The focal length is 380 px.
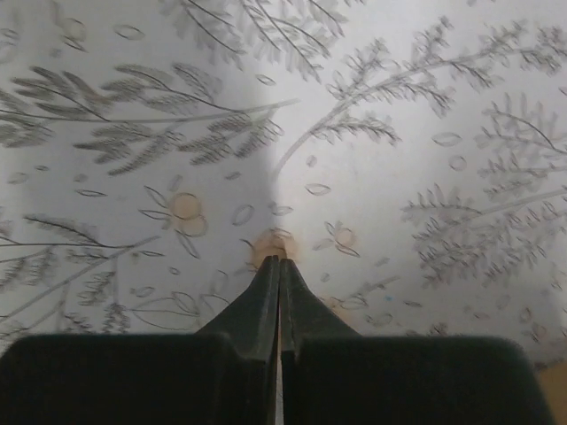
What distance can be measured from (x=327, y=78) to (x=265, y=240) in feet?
0.214

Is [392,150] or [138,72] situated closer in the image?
[138,72]

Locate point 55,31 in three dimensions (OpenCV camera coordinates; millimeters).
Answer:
(-73, -58, 122)

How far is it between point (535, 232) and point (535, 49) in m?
0.078

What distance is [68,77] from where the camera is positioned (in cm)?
12.6

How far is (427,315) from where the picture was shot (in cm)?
17.1

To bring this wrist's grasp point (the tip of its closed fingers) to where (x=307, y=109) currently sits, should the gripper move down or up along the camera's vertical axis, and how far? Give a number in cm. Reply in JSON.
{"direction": "up", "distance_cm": 5.8}

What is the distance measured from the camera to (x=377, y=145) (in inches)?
5.82

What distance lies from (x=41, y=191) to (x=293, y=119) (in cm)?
9.3

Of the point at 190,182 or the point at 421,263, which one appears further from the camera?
the point at 421,263

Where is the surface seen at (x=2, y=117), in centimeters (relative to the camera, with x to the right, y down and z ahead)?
(-9.3, -3.1, 12.6)

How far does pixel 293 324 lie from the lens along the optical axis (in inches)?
3.21

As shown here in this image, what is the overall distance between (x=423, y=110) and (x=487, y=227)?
61mm

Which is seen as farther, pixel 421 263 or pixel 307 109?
pixel 421 263

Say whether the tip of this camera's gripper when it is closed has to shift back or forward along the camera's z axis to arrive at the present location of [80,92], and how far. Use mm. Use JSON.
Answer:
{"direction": "back", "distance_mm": 22}

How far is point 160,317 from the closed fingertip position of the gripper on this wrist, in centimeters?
5.3

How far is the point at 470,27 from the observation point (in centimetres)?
14.2

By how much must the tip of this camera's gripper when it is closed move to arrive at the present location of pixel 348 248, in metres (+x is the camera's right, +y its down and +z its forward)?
(0.028, -0.006, 0.008)

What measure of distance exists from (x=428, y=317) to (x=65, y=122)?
0.166 metres

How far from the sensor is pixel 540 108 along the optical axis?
0.154 metres

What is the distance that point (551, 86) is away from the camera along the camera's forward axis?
0.153 metres

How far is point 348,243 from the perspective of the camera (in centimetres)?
15.6

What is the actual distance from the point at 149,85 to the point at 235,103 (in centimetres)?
3.0

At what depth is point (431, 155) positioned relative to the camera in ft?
0.499

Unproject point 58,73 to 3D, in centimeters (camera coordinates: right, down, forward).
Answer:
(-7.4, -4.5, 12.5)
